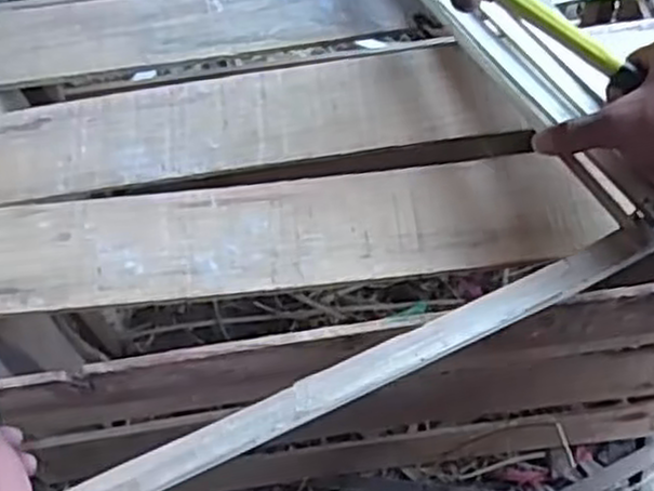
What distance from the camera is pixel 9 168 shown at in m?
0.642

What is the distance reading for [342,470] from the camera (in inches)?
33.76

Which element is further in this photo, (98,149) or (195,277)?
(98,149)

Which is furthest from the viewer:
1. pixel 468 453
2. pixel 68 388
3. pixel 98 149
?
pixel 468 453

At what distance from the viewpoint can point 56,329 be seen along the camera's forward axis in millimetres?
769

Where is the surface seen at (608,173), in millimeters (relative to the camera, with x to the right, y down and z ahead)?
(183, -47, 534)

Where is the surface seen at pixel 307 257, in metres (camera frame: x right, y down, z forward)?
(-0.013, 0.008, 0.586)

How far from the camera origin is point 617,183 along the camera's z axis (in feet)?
1.734

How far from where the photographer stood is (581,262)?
509mm

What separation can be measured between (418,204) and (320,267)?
8.8 cm

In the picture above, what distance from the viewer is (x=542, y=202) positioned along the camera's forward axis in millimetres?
588

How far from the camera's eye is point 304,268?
57.9cm

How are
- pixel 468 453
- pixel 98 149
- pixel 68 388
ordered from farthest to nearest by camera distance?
pixel 468 453
pixel 98 149
pixel 68 388

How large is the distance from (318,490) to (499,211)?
40.0 cm

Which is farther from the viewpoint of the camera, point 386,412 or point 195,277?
point 386,412

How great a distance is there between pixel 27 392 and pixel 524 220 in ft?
1.193

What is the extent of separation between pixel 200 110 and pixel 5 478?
326 millimetres

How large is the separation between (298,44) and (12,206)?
264 millimetres

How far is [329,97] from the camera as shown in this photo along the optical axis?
650mm

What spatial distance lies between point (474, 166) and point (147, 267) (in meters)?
0.248

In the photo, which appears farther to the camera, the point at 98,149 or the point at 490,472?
the point at 490,472

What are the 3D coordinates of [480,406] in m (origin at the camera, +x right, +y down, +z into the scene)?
(0.160, 0.166, 0.861)

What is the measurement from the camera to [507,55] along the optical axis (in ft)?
1.993
